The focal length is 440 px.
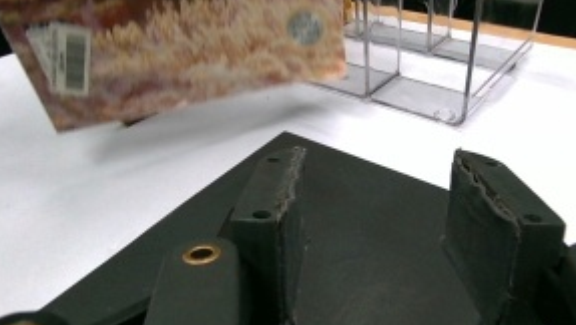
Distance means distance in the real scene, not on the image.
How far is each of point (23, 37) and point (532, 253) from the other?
28.1 cm

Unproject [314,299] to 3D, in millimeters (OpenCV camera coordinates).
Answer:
(10, 49, 155)

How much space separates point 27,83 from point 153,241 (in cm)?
33.7

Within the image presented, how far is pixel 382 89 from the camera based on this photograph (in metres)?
0.345

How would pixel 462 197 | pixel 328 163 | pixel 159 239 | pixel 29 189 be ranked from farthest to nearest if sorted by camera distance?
pixel 29 189, pixel 328 163, pixel 159 239, pixel 462 197

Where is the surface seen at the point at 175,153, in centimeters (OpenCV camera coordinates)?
(-7.7, -0.6, 31.4)

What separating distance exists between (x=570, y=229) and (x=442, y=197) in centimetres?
8.2

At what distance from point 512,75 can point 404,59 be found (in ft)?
0.311

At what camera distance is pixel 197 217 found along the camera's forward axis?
199 millimetres

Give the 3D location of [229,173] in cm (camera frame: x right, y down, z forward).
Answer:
(-2.8, 0.6, 22.2)

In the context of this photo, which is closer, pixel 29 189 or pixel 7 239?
pixel 7 239

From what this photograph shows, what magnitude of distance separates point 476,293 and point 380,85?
0.277 metres

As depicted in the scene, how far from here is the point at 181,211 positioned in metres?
0.203

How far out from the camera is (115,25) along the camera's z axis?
0.269 m

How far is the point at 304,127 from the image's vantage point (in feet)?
1.049

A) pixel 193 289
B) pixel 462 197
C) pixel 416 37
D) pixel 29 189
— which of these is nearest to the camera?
pixel 193 289

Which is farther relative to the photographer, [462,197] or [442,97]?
[442,97]

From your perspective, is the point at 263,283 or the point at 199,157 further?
the point at 199,157

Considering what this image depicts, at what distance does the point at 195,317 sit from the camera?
0.058 metres

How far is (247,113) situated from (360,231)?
0.633ft

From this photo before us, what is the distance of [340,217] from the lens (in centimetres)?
18.6

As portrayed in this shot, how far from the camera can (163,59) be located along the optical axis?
282mm

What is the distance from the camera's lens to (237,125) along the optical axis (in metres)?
0.335
